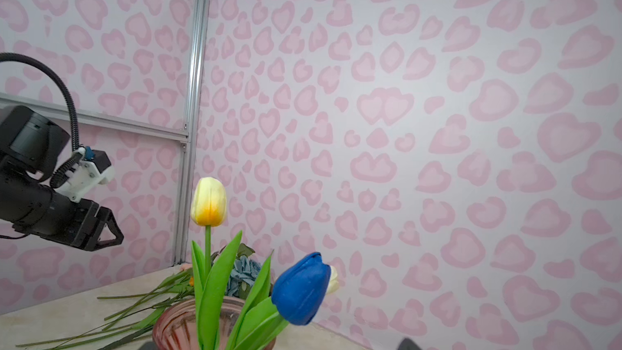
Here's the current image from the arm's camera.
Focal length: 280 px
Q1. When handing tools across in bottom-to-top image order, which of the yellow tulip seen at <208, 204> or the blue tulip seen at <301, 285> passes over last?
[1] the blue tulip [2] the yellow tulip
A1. [2]

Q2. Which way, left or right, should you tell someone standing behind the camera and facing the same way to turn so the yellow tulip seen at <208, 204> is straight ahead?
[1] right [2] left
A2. [2]

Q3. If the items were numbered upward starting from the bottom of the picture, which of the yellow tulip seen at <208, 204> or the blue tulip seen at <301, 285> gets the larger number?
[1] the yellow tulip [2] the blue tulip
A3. [1]

